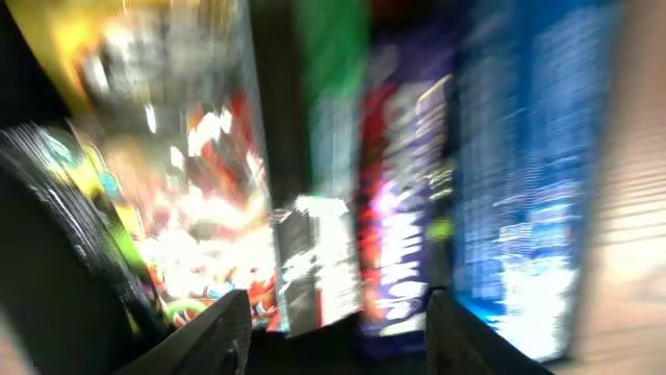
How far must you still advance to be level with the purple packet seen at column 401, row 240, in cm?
3.3 cm

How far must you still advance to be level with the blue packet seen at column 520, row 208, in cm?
2.9 cm

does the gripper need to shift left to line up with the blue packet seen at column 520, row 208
no

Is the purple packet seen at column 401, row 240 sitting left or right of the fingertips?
right

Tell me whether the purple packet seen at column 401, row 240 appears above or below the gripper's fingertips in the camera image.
above

